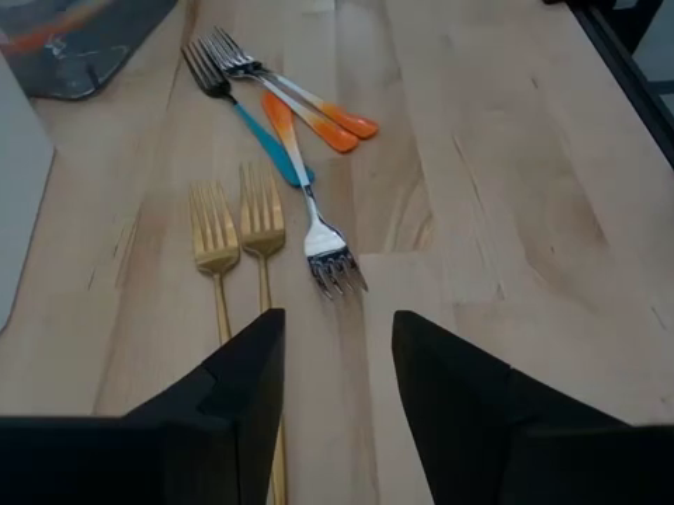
Q1. What's the distance from my viewpoint to point (174, 124) in inches? Roughly is fine. Don't use digits.
A1. Thirteen inches.

Q2. depth from camera for point (628, 159)
Answer in inches. Roughly is fine. Don't use digits.
A2. Twelve inches.

Q3. Point (629, 69) — depth in inches? Roughly is fine. Don't use digits.
A3. Fourteen inches.

